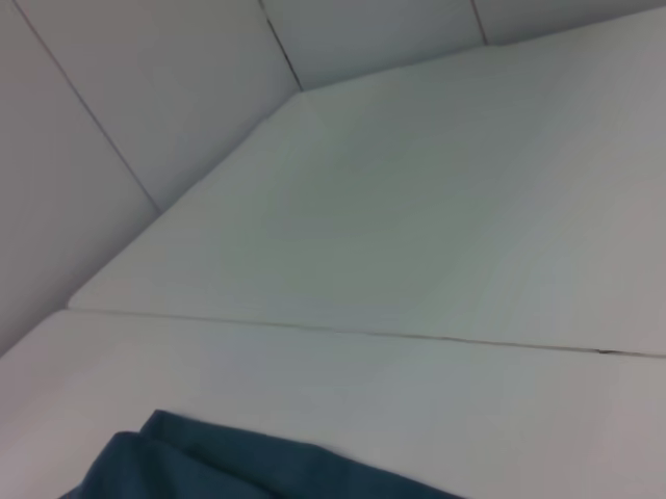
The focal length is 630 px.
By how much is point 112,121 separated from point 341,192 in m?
0.406

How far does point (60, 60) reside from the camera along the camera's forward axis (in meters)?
0.875

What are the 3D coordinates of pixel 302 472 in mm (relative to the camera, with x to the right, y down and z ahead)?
(-24, 144, 414)

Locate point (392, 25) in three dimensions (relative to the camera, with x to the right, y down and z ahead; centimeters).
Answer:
(8.5, -35.7, 99.7)

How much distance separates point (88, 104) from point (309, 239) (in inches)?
17.35

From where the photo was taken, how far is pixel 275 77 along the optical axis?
1.149 m

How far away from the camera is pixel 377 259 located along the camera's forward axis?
0.591m

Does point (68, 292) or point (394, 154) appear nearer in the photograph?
point (394, 154)

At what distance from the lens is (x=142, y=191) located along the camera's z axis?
3.203 feet

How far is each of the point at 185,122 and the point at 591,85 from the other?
0.622 m

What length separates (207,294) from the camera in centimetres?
68.2

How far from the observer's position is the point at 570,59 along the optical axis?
2.526ft

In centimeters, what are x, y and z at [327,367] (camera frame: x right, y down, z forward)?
(-0.9, 9.0, 49.2)

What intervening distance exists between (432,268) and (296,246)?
0.192 m

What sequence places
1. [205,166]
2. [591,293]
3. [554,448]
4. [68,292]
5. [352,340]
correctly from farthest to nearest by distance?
[205,166] → [68,292] → [352,340] → [591,293] → [554,448]

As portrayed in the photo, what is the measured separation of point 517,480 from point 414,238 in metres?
0.283

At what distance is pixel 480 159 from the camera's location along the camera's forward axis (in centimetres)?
66.3

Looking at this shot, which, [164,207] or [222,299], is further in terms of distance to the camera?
[164,207]

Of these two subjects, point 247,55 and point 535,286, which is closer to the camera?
point 535,286

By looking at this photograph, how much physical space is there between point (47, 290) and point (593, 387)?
2.450 ft

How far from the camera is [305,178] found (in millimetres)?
830

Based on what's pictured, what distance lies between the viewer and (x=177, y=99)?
101.2 cm

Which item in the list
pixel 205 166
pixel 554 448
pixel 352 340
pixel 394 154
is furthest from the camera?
pixel 205 166
